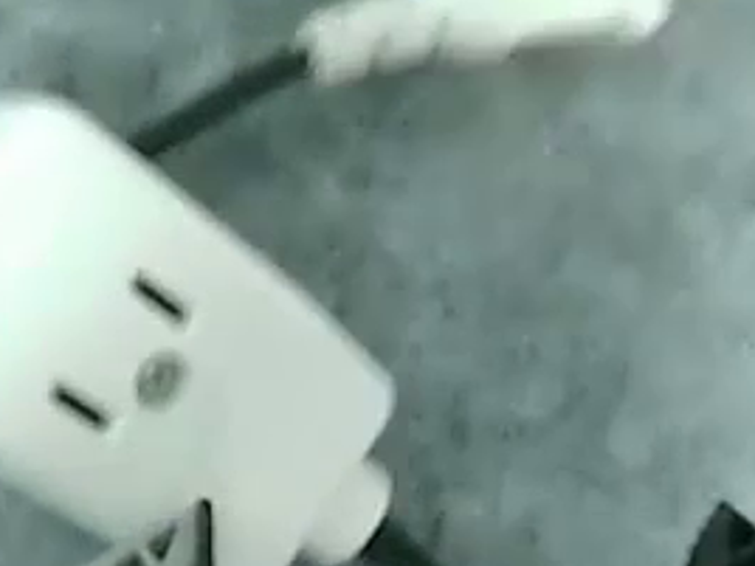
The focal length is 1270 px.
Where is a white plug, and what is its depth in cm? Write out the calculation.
Pixel: (46, 308)
Edges: (34, 493), (238, 238)
Size in the image = √((238 − 34)² + (493 − 238)²) = 327 px
Physical size ≈ 3.1 cm
Depth = focal length × physical size / size in the image = 1270 × 3.1 / 327 = 12.0 cm
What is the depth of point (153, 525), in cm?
12.3
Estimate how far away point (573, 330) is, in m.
0.164
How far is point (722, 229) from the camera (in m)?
0.173
